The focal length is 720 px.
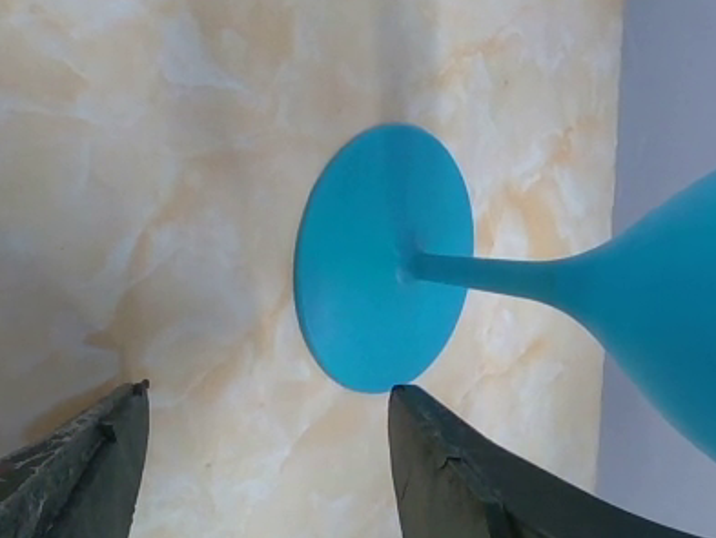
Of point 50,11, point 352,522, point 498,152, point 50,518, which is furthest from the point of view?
point 498,152

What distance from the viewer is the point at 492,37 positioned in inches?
9.03

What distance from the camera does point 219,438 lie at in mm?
167

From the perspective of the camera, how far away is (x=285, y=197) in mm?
173

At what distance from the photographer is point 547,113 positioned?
0.260 m

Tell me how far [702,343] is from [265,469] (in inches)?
4.11

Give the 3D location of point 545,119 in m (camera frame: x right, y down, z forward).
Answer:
(0.065, -0.052, 0.259)

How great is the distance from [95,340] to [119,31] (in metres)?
0.061

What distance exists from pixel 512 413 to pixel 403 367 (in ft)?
0.248

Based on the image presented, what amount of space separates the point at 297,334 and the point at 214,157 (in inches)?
2.02

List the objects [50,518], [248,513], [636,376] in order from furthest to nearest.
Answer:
1. [248,513]
2. [636,376]
3. [50,518]

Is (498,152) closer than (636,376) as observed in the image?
No

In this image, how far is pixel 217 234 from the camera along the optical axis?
0.160 meters

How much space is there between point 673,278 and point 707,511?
10.97 inches

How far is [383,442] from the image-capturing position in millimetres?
214

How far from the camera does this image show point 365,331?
19.7 cm

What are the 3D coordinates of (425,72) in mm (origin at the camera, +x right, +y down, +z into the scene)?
(19, -55, 207)

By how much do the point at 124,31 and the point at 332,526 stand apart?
141 millimetres

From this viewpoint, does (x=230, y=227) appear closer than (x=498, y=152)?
Yes

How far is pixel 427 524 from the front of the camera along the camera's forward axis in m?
0.117

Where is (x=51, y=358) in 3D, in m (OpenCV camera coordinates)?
(-0.060, 0.017, 0.133)

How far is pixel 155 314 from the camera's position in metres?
0.149

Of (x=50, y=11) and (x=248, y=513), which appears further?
(x=248, y=513)
